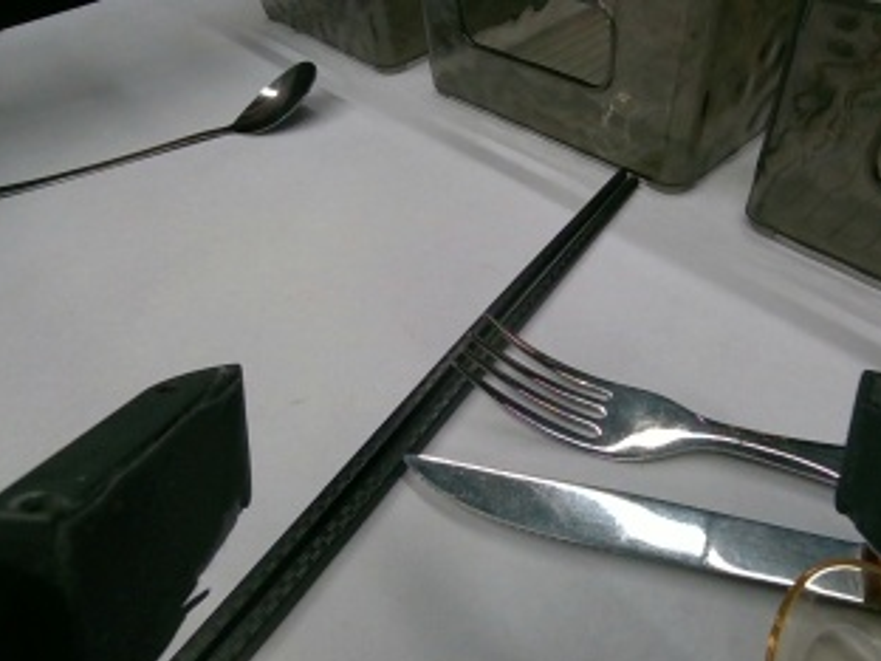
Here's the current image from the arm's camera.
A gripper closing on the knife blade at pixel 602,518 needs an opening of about 13 mm.
